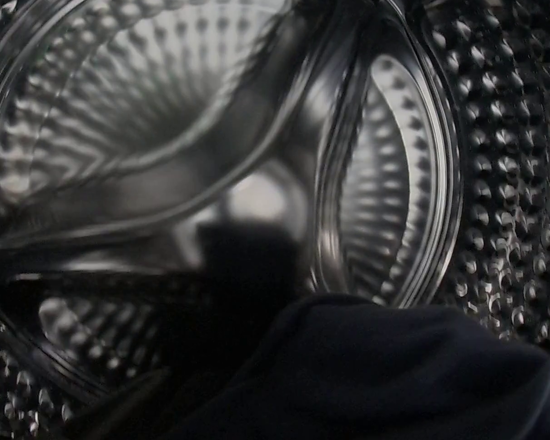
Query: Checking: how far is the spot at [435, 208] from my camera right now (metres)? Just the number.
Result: 0.255
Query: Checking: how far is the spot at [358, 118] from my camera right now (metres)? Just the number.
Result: 0.181
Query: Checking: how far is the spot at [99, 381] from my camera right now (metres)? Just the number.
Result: 0.176
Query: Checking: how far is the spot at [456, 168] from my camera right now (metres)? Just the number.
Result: 0.242
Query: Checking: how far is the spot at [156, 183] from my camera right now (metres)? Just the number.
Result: 0.132
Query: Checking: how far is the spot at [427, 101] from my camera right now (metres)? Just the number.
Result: 0.224
